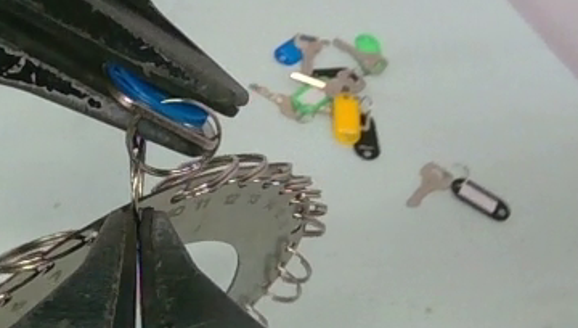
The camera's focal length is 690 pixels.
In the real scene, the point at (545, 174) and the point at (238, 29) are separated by 28.7 cm, point to point.
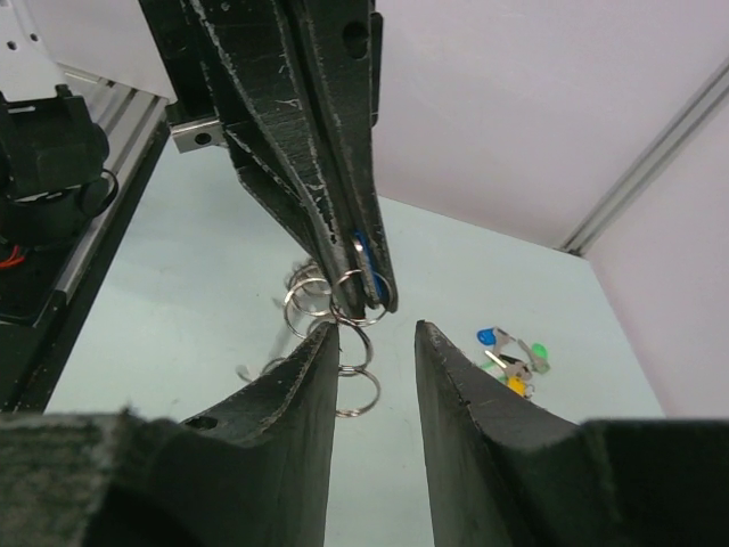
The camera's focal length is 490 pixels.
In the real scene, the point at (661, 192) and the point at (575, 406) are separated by 38.6 cm, point to point.
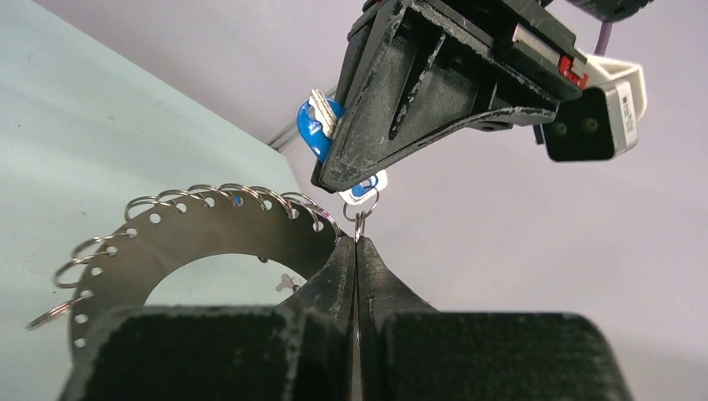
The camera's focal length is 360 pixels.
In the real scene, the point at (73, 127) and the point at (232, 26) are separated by 38.0 cm, point to point.
